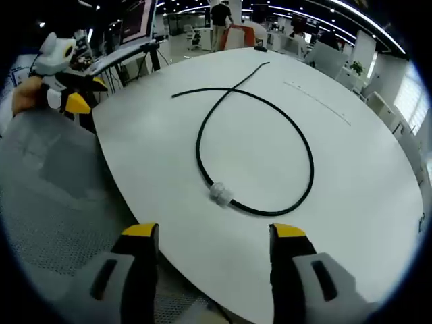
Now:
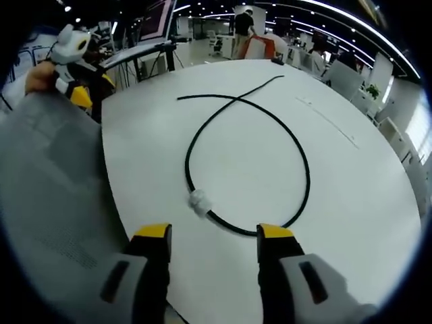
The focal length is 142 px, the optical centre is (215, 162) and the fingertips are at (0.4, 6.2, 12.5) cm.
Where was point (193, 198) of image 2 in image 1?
[214, 191]
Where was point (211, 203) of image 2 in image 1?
[232, 193]
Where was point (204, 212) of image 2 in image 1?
[227, 202]
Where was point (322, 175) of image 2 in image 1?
[322, 155]
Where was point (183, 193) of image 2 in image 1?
[201, 188]
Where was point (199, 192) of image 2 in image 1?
[218, 184]
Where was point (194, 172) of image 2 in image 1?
[207, 166]
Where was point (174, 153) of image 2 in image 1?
[182, 151]
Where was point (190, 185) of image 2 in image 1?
[207, 180]
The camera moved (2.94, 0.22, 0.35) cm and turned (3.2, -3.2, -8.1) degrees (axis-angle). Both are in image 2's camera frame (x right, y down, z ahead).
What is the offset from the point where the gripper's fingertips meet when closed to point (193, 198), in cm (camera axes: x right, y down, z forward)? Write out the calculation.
Same point in image 1: (214, 191)
Lens distortion: small
Without the rotation = (214, 191) rotated by (-3.2, 3.2, 8.1) degrees = (217, 199)
Parallax in x = 217 - 193 = 24 px
Pixels from centre = 217 - 215 = 2 px
Depth = (focal length * move right - pixels from centre * move ahead) / parallax = (142 * 2.94 - 2 * 0.35) / 24 = (417.48 - 0.7) / 24 = 416.78 / 24 = 17.4 cm
Right of the camera: about -2.8 cm
Down from the camera: about 4.5 cm
From the fingertips = (right, down, depth) - fingertips = (-2.8, 4.5, 17.4) - (0.4, 6.2, 12.5) = (-3.2, -1.7, 4.9) cm
Is that point where the fingertips would close? no
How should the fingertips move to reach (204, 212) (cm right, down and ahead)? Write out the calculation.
Same point in image 1: (227, 202)
Lens distortion: small
Without the rotation = (227, 202) rotated by (-3.2, 3.2, 8.1) degrees = (229, 213)
Parallax in x = 229 - 204 = 25 px
Pixels from centre = 229 - 215 = 14 px
Depth = (focal length * move right - pixels from centre * move ahead) / parallax = (142 * 2.94 - 14 * 0.35) / 25 = (417.48 - 4.9) / 25 = 412.58 / 25 = 16.5 cm
Right of the camera: about -1.3 cm
Down from the camera: about 6.1 cm
From the fingertips = (right, down, depth) - fingertips = (-1.3, 6.1, 16.5) - (0.4, 6.2, 12.5) = (-1.7, -0.1, 4.0) cm
Is that point where the fingertips would close? no
